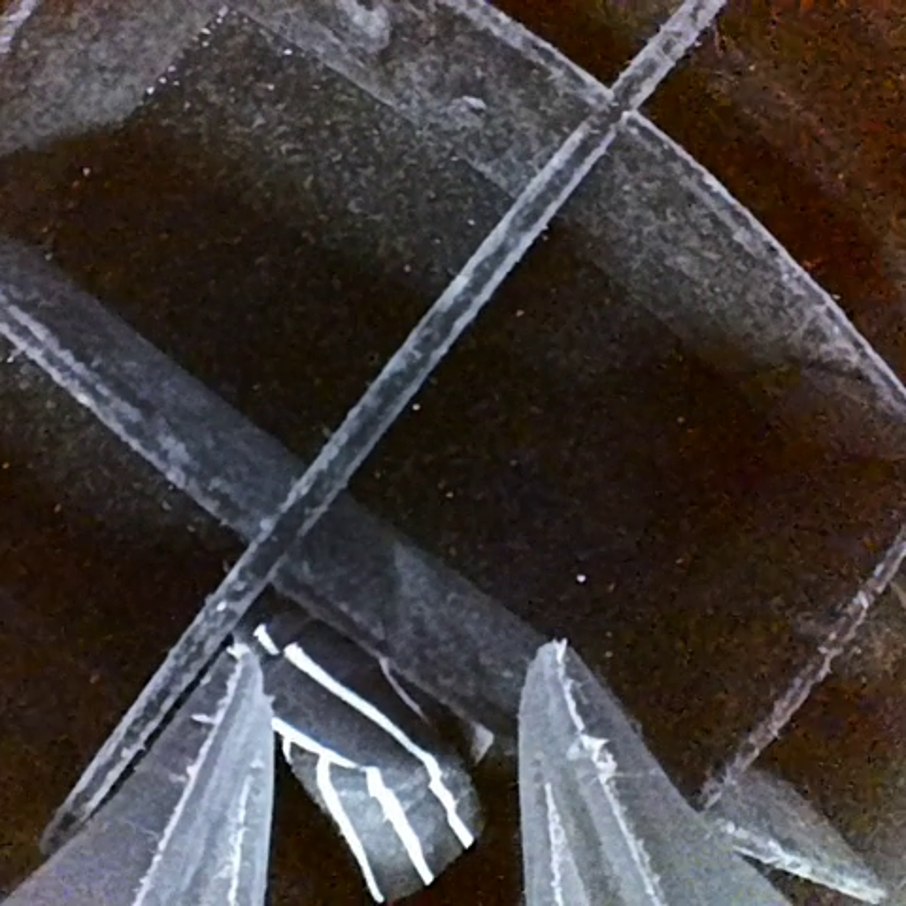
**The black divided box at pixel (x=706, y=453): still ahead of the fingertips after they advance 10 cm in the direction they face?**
No

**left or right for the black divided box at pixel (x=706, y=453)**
Right

